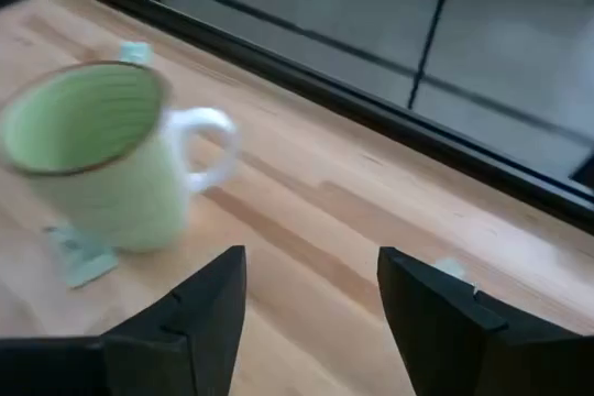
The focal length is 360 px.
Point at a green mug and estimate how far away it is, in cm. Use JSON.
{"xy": [92, 136], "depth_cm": 21.4}
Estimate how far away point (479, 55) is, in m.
1.638
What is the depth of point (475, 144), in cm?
27.5
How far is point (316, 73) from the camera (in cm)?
34.3
